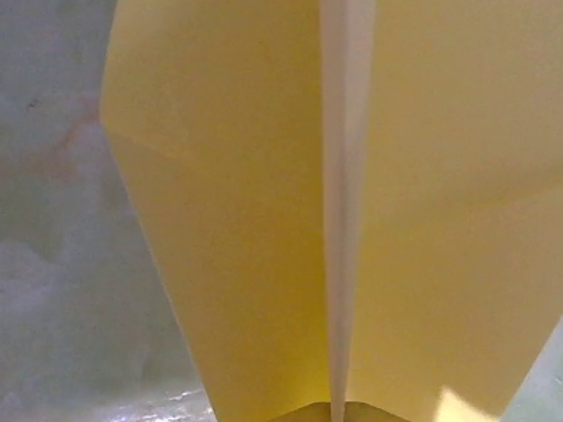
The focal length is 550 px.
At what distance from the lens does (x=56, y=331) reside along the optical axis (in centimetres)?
11.2

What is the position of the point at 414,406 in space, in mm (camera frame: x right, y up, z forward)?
(31, -45, 123)

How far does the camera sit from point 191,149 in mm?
108

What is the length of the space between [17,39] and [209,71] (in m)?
0.03

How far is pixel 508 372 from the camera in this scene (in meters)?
0.12

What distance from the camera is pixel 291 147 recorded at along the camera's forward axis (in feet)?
0.36

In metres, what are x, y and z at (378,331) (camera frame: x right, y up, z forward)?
(0.021, -0.026, 0.118)

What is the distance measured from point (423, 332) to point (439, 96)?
0.170 ft

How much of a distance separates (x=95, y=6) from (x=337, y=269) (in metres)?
0.07

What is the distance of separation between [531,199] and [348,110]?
0.05 m

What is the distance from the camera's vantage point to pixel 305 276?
113 mm

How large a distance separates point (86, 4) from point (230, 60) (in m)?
0.03

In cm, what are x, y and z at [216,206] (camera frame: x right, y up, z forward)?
(-1.3, 0.1, 11.0)

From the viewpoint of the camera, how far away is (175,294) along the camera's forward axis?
0.11 m

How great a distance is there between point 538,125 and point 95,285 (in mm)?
99

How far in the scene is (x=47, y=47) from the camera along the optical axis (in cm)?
10.4

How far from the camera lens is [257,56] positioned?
0.11 metres

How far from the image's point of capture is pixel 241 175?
0.360ft
